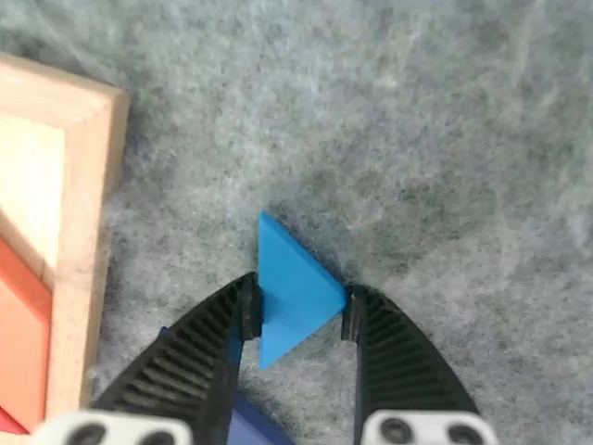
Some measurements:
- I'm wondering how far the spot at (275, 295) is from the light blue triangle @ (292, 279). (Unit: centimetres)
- About 0.7 centimetres.
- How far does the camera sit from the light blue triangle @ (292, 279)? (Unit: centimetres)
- The camera is 10.9 centimetres from the light blue triangle @ (292, 279).
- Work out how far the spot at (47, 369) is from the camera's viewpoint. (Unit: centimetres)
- 12.2 centimetres, roughly.
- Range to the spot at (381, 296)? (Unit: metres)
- I'd say 0.112 metres.
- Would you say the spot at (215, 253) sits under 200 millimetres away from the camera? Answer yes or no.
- Yes.
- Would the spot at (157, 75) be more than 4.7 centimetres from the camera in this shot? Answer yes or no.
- Yes.
